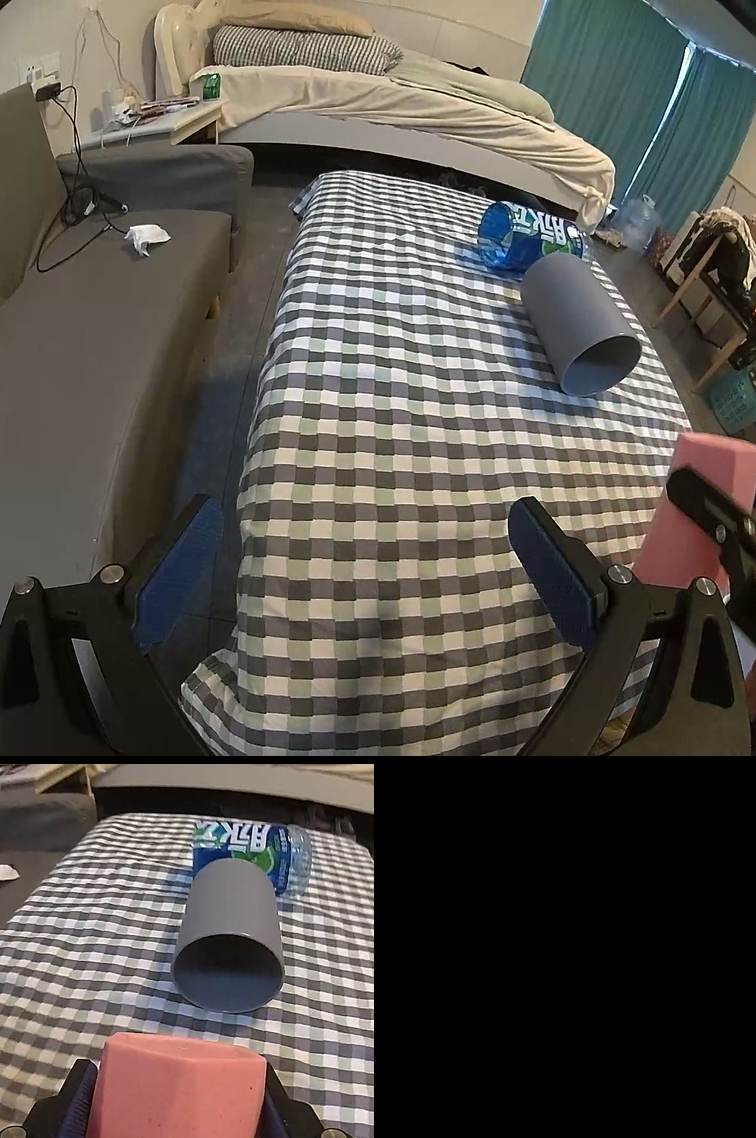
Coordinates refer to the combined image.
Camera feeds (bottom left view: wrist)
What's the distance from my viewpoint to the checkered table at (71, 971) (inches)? About 10.5 inches from the camera.
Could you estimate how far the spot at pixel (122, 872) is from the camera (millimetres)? Roughly 370 millimetres.
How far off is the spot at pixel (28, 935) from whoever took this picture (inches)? Looks like 11.8 inches.
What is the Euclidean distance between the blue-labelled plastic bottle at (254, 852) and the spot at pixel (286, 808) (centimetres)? That's roughly 167.5 centimetres.
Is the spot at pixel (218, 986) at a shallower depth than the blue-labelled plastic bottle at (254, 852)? yes
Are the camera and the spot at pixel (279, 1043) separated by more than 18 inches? no
